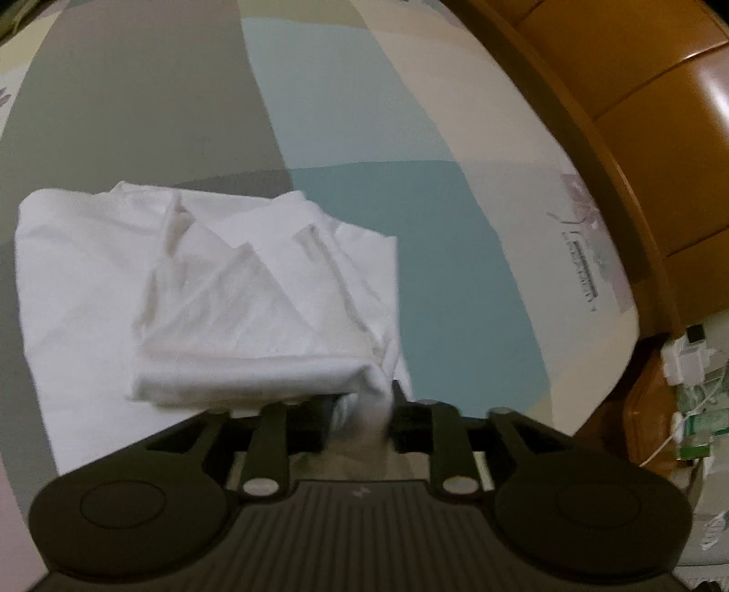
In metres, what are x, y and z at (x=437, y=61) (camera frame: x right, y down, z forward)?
(0.111, -0.355, 0.388)

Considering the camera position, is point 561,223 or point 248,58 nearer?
point 248,58

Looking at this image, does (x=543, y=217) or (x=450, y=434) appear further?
(x=543, y=217)

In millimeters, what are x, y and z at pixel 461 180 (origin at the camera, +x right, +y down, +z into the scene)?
(99, -124, 307)

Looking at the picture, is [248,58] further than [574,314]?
No

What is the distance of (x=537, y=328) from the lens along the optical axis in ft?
0.961

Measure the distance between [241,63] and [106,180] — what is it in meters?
0.171

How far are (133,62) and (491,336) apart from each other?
0.406 m

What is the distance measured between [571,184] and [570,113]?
151 mm

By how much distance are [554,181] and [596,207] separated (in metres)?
0.137

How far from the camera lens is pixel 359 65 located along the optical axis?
0.306 metres

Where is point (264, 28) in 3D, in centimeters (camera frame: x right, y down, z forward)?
(-10.5, -30.7, 27.0)

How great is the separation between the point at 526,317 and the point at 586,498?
0.263 meters

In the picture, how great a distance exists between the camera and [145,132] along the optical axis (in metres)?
0.189

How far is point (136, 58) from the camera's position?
0.197 m

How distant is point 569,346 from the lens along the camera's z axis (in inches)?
12.23

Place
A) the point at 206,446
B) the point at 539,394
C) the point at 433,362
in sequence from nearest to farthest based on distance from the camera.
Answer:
1. the point at 206,446
2. the point at 433,362
3. the point at 539,394

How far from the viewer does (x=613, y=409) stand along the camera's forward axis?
372 millimetres

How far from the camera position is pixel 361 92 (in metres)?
0.291

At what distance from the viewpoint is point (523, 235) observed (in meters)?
0.324

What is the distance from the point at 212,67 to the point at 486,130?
325mm

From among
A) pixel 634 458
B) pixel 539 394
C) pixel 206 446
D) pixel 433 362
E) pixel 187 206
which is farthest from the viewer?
pixel 634 458

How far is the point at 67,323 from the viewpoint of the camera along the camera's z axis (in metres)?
0.127
